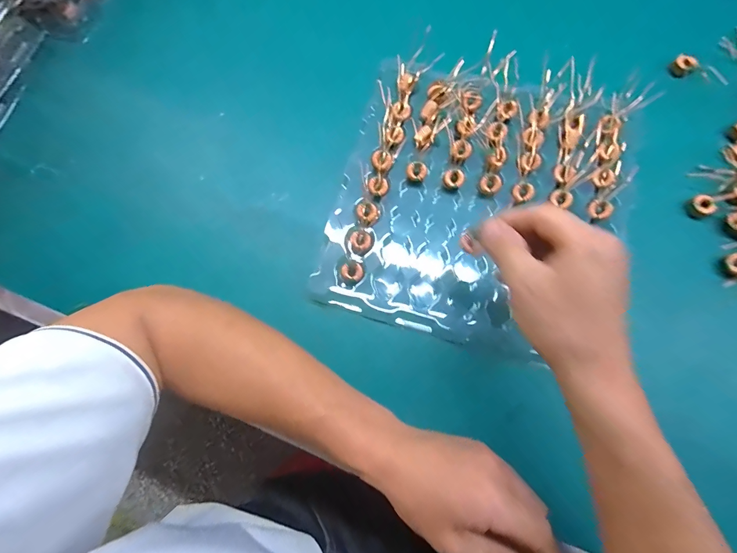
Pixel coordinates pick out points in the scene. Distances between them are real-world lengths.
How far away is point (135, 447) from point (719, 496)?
0.445 metres

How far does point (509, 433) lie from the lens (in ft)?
1.010

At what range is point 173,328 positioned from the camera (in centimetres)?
26.0

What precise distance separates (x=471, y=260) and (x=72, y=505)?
33.5 centimetres

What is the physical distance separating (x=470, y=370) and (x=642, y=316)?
0.644ft

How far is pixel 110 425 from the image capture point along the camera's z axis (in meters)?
0.210

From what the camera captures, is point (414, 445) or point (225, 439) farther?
point (225, 439)

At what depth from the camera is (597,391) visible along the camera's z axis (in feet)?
0.626

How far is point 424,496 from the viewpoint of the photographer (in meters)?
0.240

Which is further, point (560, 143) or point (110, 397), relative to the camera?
point (560, 143)

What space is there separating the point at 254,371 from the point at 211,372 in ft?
0.106

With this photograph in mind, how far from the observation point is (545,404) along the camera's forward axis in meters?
0.299

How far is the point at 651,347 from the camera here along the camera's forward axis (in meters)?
0.344

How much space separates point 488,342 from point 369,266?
0.134m

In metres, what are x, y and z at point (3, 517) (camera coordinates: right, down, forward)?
(-0.172, 0.114, 0.160)

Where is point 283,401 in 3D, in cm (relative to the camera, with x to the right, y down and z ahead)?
(-6.7, 9.8, 26.8)

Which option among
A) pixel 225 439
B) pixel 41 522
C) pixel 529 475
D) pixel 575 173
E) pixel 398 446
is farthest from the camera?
pixel 225 439

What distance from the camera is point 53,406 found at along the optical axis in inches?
7.48

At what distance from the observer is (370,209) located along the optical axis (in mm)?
347

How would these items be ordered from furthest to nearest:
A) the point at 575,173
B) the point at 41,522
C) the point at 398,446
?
the point at 575,173 > the point at 398,446 > the point at 41,522

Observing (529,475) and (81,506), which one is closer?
(81,506)

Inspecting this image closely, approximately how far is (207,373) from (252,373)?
0.111 feet

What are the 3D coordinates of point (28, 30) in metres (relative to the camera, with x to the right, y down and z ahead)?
(-0.420, -0.305, 0.419)
